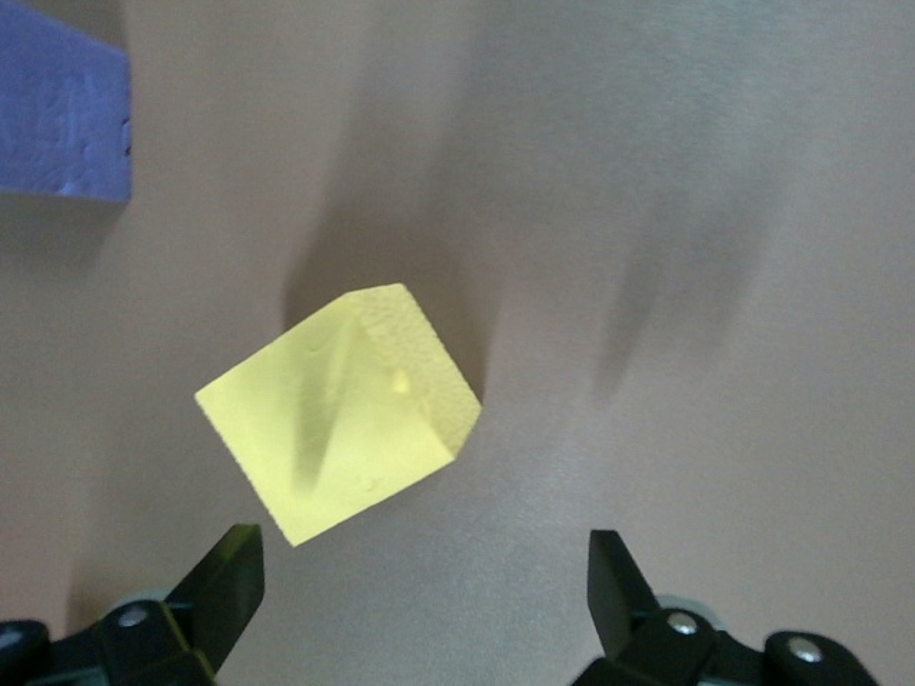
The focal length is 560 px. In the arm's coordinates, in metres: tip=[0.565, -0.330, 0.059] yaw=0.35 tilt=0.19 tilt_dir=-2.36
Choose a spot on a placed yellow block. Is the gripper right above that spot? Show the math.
Placed yellow block: at (353, 406)
Going straight down, the gripper lands at: (463, 475)
Gap right in the picture: about -0.022 m
Gap up in the picture: about 0.044 m
Picture right, in the arm's axes = (cos(yaw), sin(yaw)) = (cos(0.35), sin(0.35)) = (0.939, 0.343)
Picture up, in the arm's axes = (-sin(yaw), cos(yaw)) = (-0.343, 0.939)
Move = gap right * picture right + gap up * picture up = -0.022 * (0.939, 0.343) + 0.044 * (-0.343, 0.939) = (-0.036, 0.034) m
Target = tip + move = (0.565, -0.330) + (-0.036, 0.034) = (0.529, -0.296) m
Distance to move = sqrt((-0.036)^2 + 0.034^2) = 0.050 m
Lined up (within 0.02 m)? 0.050 >= 0.02, so no
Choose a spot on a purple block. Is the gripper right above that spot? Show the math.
Purple block: at (65, 82)
Going straight down, the gripper lands at: (463, 475)
Gap right in the picture: about -0.137 m
Gap up in the picture: about 0.153 m
Picture right, in the arm's axes = (cos(yaw), sin(yaw)) = (cos(0.35), sin(0.35)) = (0.939, 0.343)
Picture up, in the arm's axes = (-sin(yaw), cos(yaw)) = (-0.343, 0.939)
Move = gap right * picture right + gap up * picture up = -0.137 * (0.939, 0.343) + 0.153 * (-0.343, 0.939) = (-0.181, 0.097) m
Target = tip + move = (0.565, -0.330) + (-0.181, 0.097) = (0.384, -0.233) m
Distance to move = sqrt((-0.181)^2 + 0.097^2) = 0.205 m
Lined up (within 0.02 m)? 0.205 >= 0.02, so no
